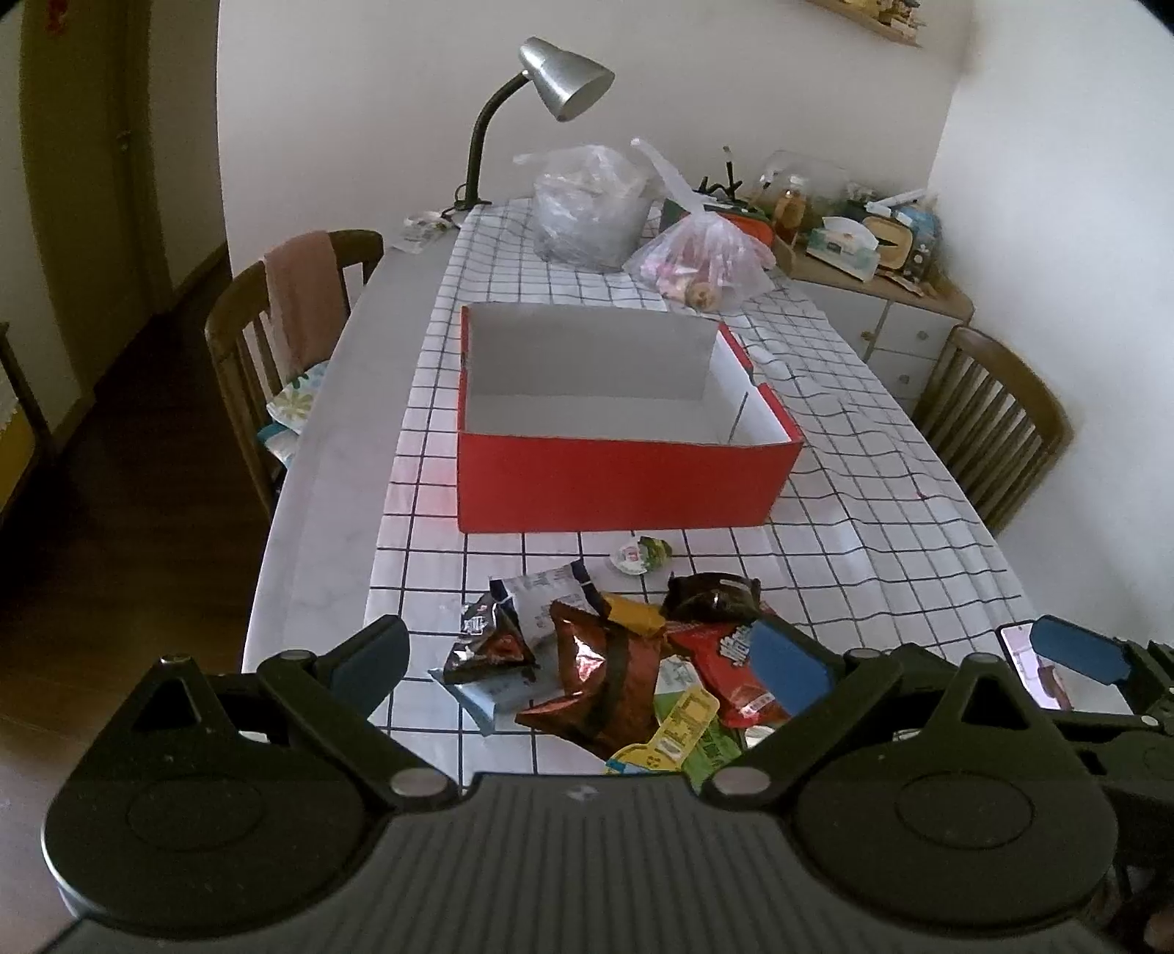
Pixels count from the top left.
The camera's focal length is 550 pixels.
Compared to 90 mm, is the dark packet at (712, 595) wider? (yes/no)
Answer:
no
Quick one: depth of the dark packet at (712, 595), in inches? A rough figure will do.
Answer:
15 in
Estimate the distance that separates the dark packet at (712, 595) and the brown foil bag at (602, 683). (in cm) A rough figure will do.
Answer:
12 cm
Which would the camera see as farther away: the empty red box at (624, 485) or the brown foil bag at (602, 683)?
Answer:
the empty red box
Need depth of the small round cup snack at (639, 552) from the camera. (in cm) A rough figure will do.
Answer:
44 cm
